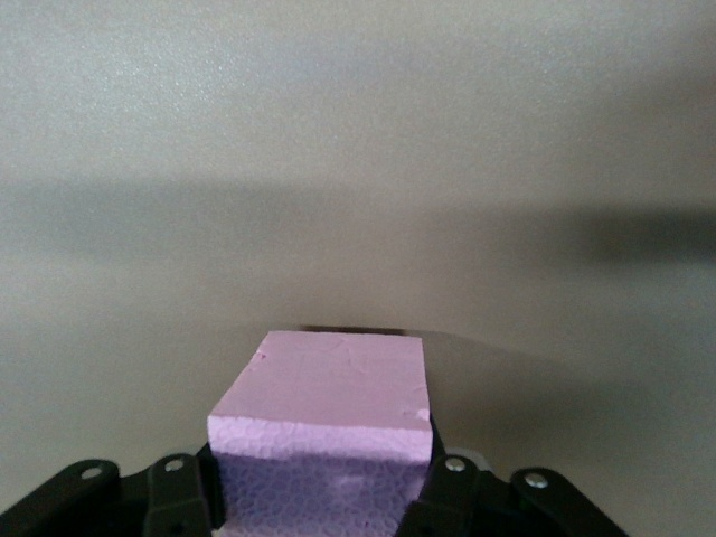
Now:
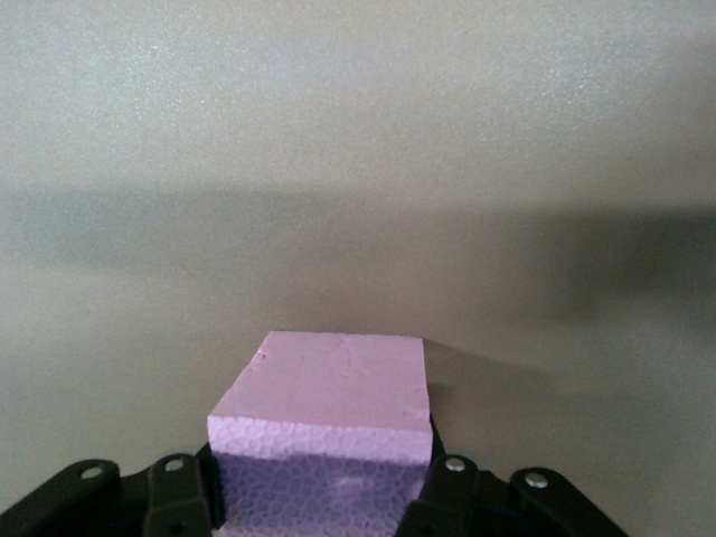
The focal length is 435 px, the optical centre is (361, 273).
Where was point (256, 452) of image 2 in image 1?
moved
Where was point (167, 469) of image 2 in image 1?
on the gripper
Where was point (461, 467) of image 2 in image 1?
on the gripper
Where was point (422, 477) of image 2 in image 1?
on the gripper
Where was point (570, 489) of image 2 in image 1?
on the gripper
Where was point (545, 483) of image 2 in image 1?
on the gripper
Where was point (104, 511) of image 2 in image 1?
on the gripper
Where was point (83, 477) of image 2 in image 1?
on the gripper
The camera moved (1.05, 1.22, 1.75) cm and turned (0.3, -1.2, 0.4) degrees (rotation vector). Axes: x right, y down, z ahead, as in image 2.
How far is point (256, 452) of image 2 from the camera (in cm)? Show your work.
Same point in image 1: it moved, so can't triangulate
Depth by eye ≈ 11.3 cm
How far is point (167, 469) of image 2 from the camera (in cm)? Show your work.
Same point in image 1: it moves with the camera, so can't triangulate
Depth by eye ≈ 11.2 cm
